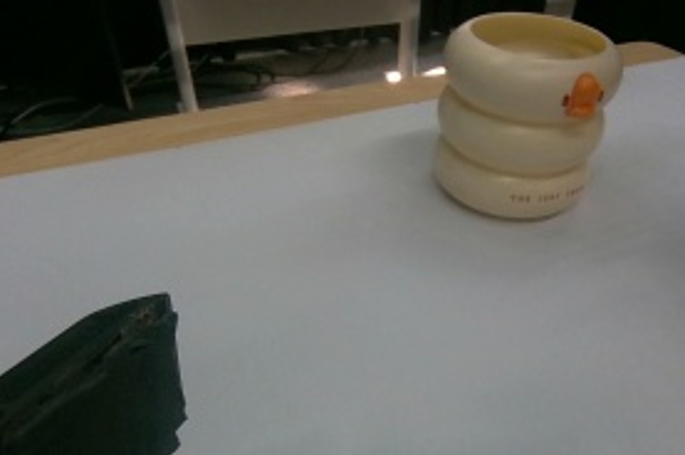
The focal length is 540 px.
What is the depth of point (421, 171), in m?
0.380
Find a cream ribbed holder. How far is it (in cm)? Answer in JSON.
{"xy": [532, 65], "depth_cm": 27.8}
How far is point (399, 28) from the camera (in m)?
1.854
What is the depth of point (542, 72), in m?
0.277
